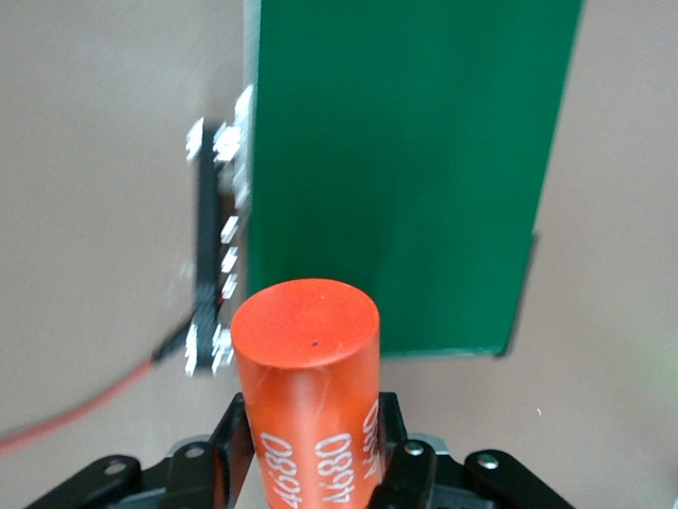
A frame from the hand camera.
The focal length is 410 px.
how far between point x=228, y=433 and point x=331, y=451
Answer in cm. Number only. 3.3
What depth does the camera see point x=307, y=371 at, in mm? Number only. 112
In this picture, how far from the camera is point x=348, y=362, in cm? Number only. 11.4
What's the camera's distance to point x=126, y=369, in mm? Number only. 267
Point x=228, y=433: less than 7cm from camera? no
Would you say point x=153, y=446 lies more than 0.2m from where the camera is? yes
